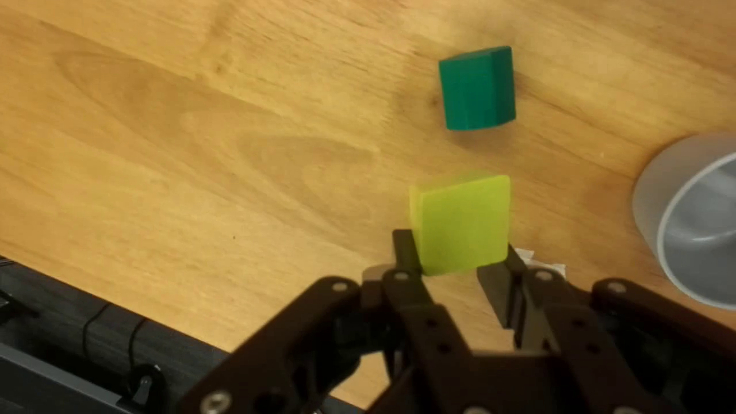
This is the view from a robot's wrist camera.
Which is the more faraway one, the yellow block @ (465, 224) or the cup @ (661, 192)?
cup

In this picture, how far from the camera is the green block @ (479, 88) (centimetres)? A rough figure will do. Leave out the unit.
22

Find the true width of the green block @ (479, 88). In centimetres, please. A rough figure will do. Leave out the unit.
4

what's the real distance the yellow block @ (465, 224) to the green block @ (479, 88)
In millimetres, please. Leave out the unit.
102

